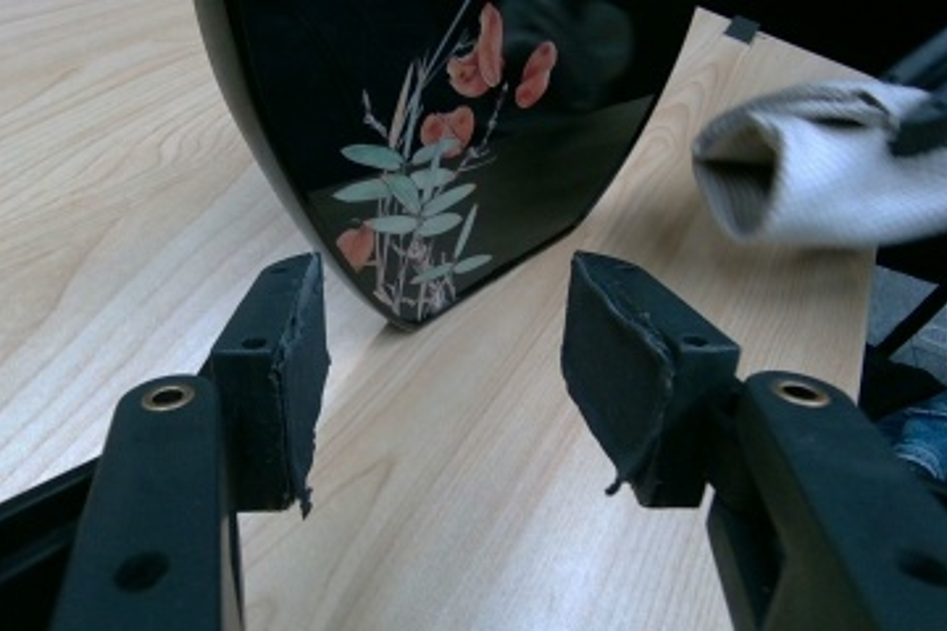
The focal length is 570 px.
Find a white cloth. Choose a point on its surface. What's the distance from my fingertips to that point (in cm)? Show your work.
Where the fingertips would meet: at (432, 291), depth ≈ 10.8 cm
White cloth: at (803, 180), depth ≈ 18.0 cm
Forward = object depth - fingertip depth = 18.0 - 10.8 = 7.2 cm
Right of the fingertips ≈ 12.2 cm
Down from the fingertips ≈ -3.9 cm
Distance = √(forward² + right² + down²) = √(7.2² + 12.2² + (-3.9)²) = 14.7 cm
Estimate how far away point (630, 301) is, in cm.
8.9
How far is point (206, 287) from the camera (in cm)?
19.5
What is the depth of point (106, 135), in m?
0.237
